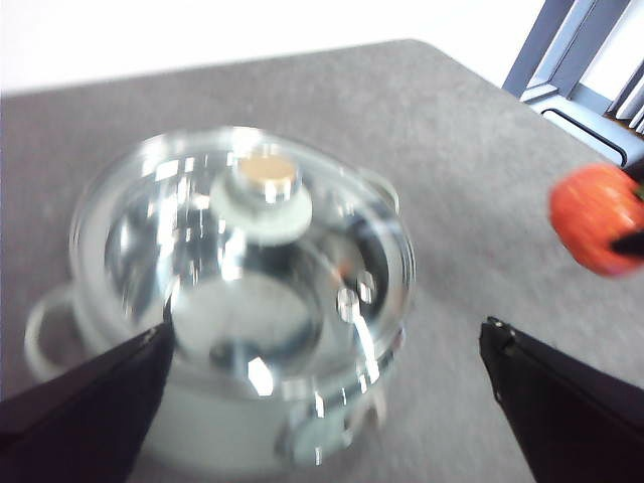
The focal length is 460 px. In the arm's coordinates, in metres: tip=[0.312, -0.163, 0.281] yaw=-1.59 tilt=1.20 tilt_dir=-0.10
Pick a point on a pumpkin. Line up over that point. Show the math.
Pumpkin: pixel (595, 217)
Spot straight below the gripper: below the picture
Offset right in the picture ≈ 0.213 m
Offset up in the picture ≈ 0.184 m
Picture right, in the arm's axes = (cos(yaw), sin(yaw)) = (cos(-1.59), sin(-1.59)) = (-0.019, -1.000)
Picture up, in the arm's axes = (-sin(yaw), cos(yaw)) = (1.000, -0.019)
Move = offset right × picture right + offset up × picture up = 0.213 × (-0.019, -1.000) + 0.184 × (1.000, -0.019) = (0.180, -0.216) m
New position = tip + move = (0.312, -0.163) + (0.180, -0.216) = (0.492, -0.379) m
Distance to move = √(0.180² + (-0.216)²) = 0.281 m
Lined up to begin with (within 0.02 m)? 0.281 ≥ 0.02, so no
